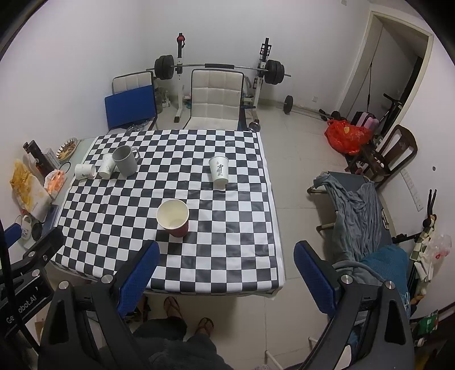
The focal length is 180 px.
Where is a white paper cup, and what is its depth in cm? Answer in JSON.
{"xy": [218, 163], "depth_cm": 63.1}
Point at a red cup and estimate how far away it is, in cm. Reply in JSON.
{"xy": [173, 213], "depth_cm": 48.3}
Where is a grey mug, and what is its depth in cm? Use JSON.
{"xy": [125, 156], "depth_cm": 62.4}
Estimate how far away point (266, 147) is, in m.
1.93
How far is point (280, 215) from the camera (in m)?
1.46
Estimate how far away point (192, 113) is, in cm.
139.0
